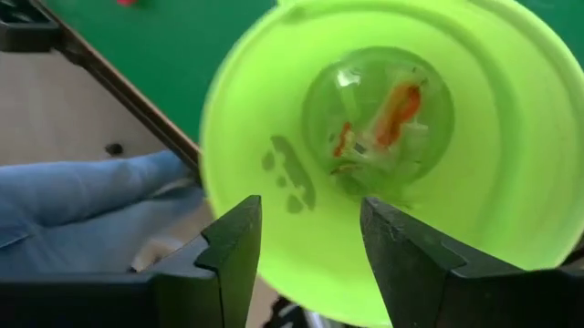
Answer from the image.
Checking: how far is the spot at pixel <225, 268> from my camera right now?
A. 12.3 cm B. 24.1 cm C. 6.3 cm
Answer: C
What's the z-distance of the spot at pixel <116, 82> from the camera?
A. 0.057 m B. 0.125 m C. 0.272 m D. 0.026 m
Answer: C
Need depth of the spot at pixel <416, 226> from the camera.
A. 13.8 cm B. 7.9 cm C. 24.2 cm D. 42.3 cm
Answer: B
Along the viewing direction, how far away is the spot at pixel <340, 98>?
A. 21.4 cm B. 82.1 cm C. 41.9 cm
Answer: A
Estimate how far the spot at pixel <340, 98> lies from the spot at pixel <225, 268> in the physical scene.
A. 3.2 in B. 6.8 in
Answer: B
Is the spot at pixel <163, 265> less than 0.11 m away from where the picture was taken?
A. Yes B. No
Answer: A
